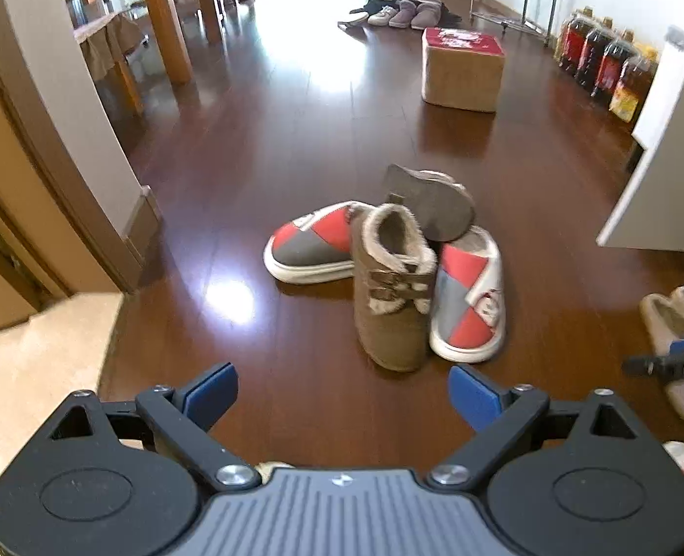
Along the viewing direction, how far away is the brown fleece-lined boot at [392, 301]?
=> Roughly 0.479 m.
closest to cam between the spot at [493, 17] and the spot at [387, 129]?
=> The spot at [387, 129].
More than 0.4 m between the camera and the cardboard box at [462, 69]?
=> Yes.
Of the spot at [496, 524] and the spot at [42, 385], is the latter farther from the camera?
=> Yes.
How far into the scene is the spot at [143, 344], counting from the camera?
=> Roughly 0.564 m.
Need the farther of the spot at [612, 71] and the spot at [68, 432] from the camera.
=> The spot at [612, 71].
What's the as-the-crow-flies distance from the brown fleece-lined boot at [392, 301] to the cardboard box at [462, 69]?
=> Roughly 0.765 m.
